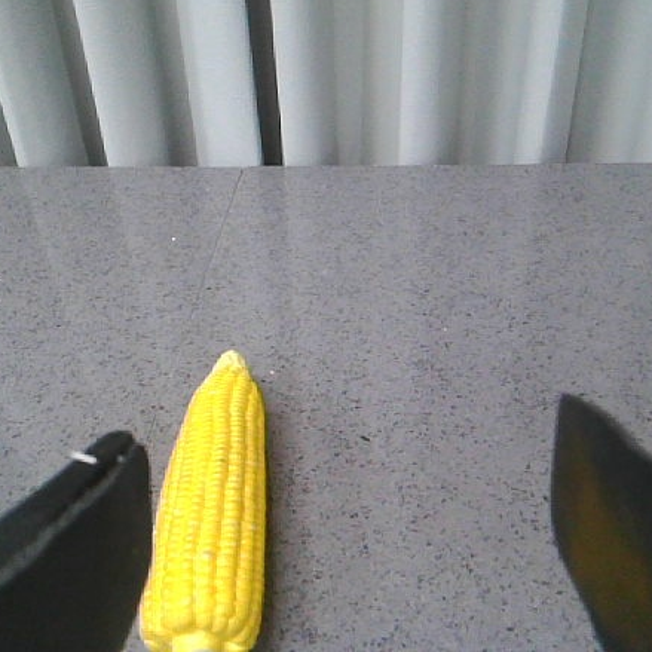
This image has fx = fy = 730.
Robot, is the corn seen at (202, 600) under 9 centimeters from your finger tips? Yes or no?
No.

